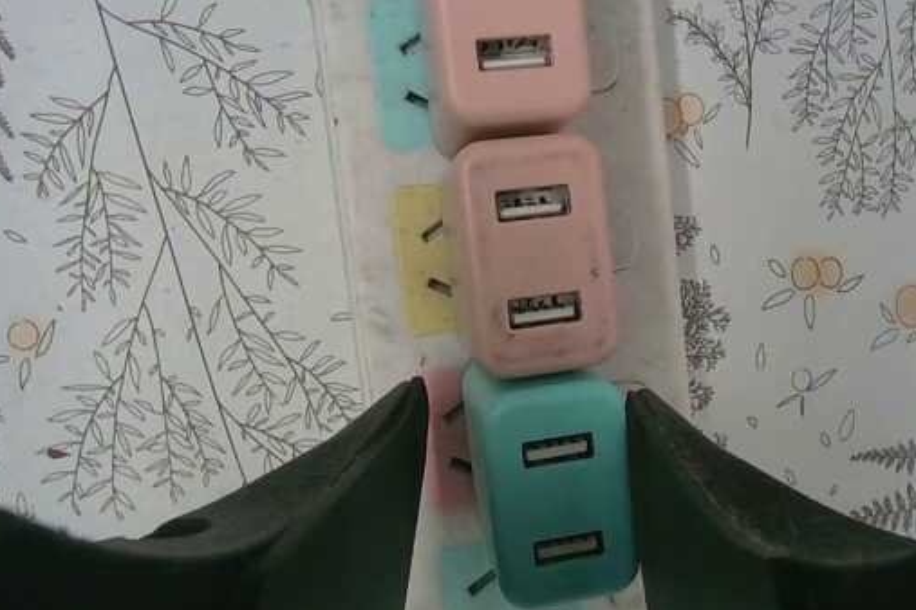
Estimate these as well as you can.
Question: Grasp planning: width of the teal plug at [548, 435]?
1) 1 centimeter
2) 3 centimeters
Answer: 2

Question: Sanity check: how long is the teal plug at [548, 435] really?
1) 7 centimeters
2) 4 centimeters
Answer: 2

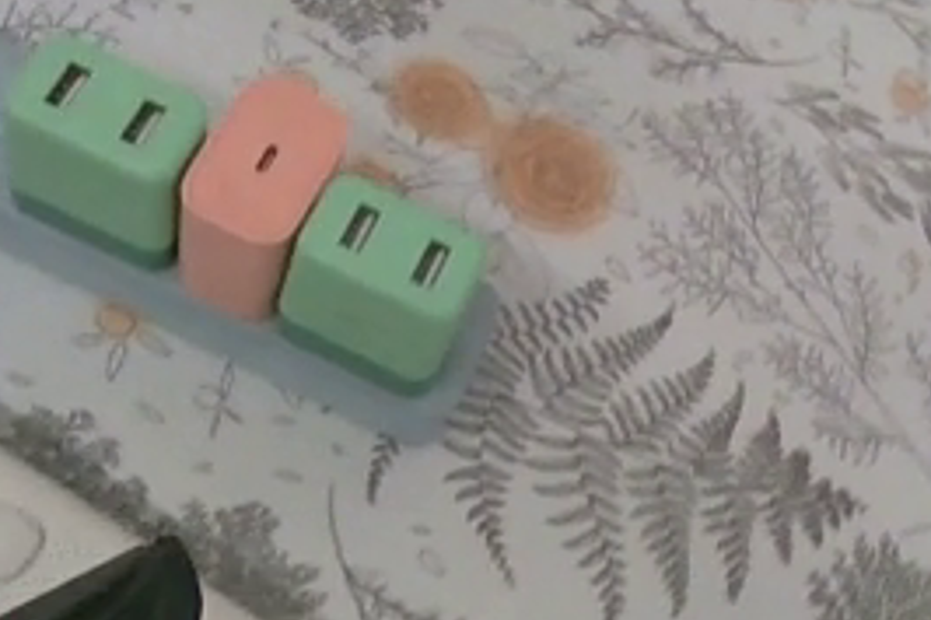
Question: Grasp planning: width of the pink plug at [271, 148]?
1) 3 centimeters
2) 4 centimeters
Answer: 1

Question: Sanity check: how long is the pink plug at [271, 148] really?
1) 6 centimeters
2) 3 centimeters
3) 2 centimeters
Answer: 1

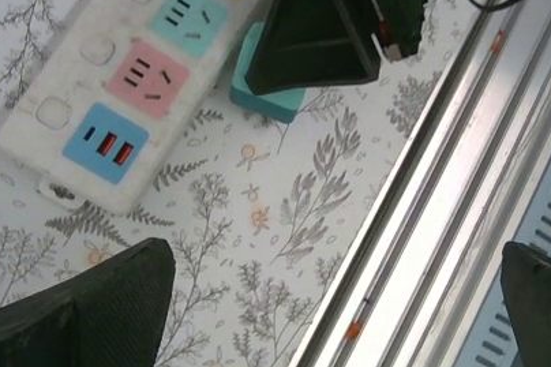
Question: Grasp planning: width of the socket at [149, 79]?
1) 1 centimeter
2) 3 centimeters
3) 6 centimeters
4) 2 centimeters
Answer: 2

